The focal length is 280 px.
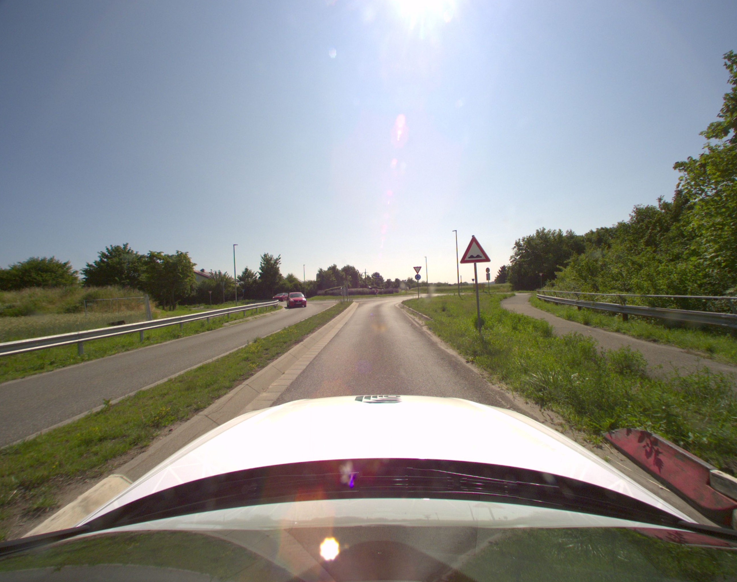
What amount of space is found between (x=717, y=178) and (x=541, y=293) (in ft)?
55.7

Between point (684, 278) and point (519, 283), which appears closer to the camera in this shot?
point (684, 278)

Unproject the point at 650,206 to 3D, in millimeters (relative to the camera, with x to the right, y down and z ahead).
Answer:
(18821, -5568, 18118)

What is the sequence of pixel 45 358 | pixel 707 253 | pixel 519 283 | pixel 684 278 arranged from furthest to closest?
1. pixel 519 283
2. pixel 684 278
3. pixel 707 253
4. pixel 45 358

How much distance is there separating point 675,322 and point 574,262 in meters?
14.8

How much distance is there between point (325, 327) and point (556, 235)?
65607mm

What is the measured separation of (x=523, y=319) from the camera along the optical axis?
29.7ft

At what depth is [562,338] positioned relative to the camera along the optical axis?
5.66 m

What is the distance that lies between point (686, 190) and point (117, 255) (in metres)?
59.1

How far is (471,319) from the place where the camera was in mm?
8625

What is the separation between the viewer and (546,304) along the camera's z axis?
1712cm

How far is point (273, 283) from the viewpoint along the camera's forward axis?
6256 cm

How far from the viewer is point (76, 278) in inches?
1790

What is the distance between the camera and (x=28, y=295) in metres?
34.0

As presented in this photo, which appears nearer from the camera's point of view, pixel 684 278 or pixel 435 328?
pixel 435 328

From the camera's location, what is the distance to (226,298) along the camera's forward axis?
62.5 m

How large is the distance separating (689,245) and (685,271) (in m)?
2.11

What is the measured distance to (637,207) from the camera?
1860cm

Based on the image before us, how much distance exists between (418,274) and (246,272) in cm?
4753

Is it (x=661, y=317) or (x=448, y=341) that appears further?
(x=661, y=317)

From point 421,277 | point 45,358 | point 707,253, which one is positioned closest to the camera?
point 45,358

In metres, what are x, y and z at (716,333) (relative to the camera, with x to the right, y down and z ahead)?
(7.61, 0.91, 5.93)

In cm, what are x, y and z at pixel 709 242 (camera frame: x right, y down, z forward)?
(967, -135, 768)
